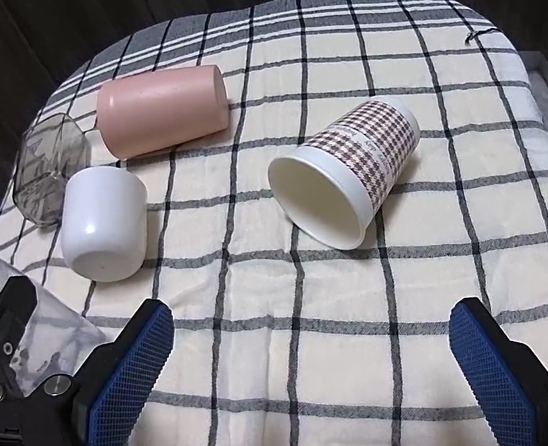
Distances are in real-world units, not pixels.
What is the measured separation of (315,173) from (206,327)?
4.80 inches

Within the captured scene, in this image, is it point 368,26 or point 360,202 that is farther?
point 368,26

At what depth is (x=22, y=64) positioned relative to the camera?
0.824 metres

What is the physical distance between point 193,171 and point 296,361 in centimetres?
18.1

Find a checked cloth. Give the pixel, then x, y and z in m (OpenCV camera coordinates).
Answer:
(305, 364), at (0.017, 0.084, 0.222)

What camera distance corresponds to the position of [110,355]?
0.287ft

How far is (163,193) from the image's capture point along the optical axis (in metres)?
0.323

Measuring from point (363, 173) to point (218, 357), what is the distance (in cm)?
14.3

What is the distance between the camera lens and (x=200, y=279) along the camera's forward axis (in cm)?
26.9

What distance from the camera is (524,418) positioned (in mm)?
62

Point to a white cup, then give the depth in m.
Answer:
(105,222), 0.248 m

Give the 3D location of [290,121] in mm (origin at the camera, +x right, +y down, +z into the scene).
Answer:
(13, -87, 332)

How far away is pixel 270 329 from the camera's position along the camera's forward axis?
23.9cm

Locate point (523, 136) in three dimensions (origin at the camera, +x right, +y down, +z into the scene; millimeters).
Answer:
(198, -67, 264)

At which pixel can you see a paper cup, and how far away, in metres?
(342,172), 0.210 metres

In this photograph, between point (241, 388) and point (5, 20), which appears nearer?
point (241, 388)

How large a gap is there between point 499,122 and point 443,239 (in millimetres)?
124

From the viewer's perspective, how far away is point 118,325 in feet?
0.872

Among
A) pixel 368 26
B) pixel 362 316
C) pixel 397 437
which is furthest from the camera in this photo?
pixel 368 26

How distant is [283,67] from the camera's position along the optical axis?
1.222ft
